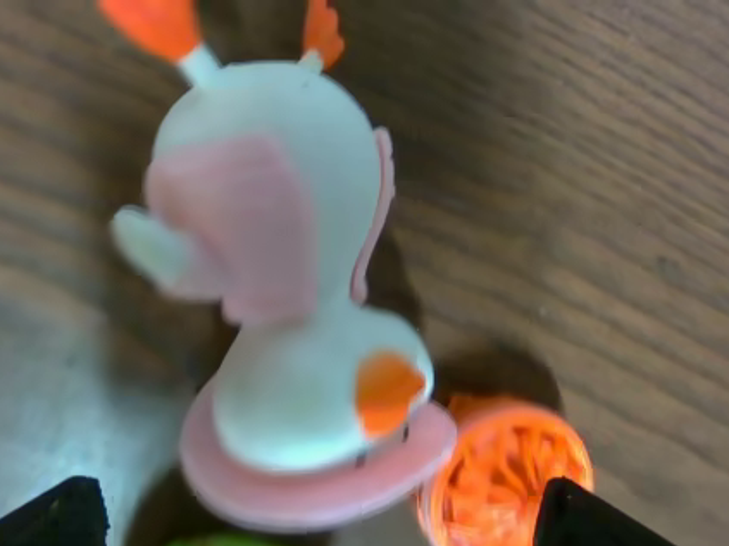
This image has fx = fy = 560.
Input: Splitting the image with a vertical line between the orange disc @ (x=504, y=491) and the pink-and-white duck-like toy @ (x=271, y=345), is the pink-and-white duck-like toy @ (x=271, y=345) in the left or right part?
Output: left
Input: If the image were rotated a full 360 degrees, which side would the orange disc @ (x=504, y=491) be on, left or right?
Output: right
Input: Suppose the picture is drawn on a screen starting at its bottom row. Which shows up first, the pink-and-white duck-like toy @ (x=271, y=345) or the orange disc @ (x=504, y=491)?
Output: the orange disc
